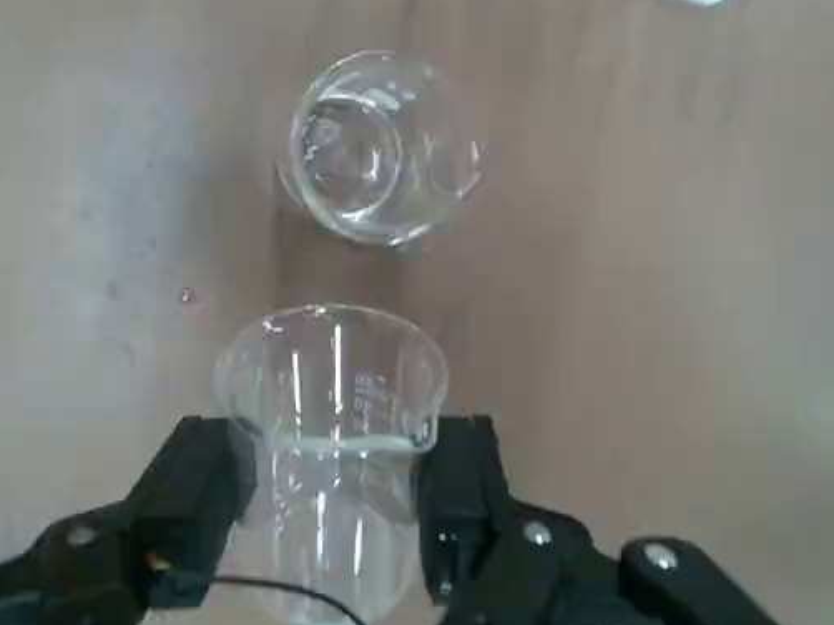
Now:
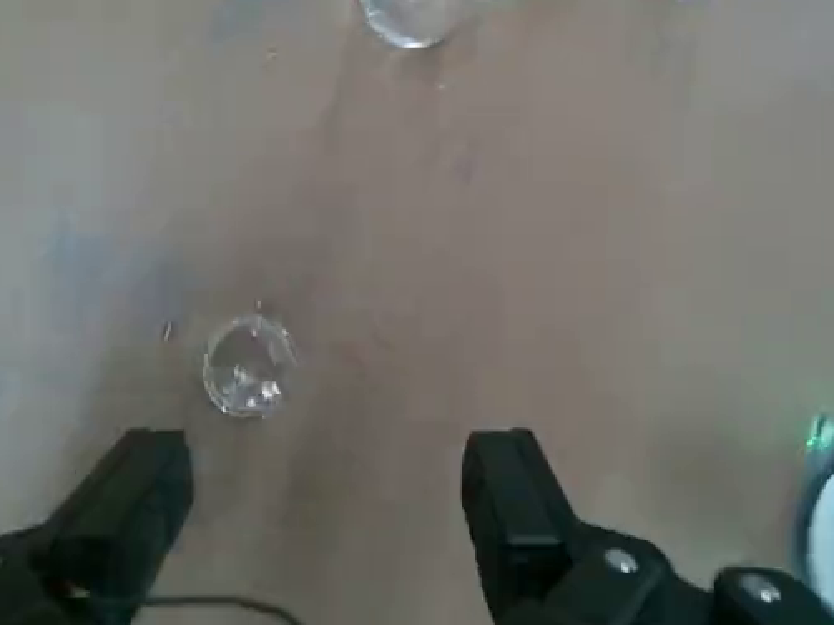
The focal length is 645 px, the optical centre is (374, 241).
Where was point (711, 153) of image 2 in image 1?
[772, 195]
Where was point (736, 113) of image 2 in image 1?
[805, 129]
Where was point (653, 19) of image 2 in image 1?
[677, 45]
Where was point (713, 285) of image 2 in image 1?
[784, 354]
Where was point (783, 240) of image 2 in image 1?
out of view
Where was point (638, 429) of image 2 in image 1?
[701, 539]
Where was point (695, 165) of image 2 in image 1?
[750, 218]
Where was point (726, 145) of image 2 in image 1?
[793, 177]
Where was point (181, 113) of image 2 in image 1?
[104, 392]
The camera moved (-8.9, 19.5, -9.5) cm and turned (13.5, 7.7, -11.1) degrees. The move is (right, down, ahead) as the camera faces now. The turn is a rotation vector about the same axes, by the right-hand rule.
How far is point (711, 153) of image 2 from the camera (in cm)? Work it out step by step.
Match in image 1: (772, 195)
Lens distortion: small
Without the rotation = (772, 195) rotated by (-13.5, -7.7, 11.1) degrees = (656, 412)
Parallax in y = 412 - 153 = 259 px
Pixels from centre = 412 - 241 = 171 px
Depth = (focal length · move down - pixels from centre · move ahead) / parallax = (645 · 19.5 - 171 · (-9.5)) / 259 = (12577.5 - (-1624.5)) / 259 = 14202 / 259 = 54.8 cm
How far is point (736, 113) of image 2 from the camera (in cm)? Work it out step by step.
Match in image 1: (805, 129)
Lens distortion: small
Without the rotation = (805, 129) rotated by (-13.5, -7.7, 11.1) degrees = (688, 355)
Parallax in y = 355 - 113 = 242 px
Pixels from centre = 355 - 241 = 114 px
Depth = (focal length · move down - pixels from centre · move ahead) / parallax = (645 · 19.5 - 114 · (-9.5)) / 242 = (12577.5 - (-1083)) / 242 = 13660.5 / 242 = 56.4 cm
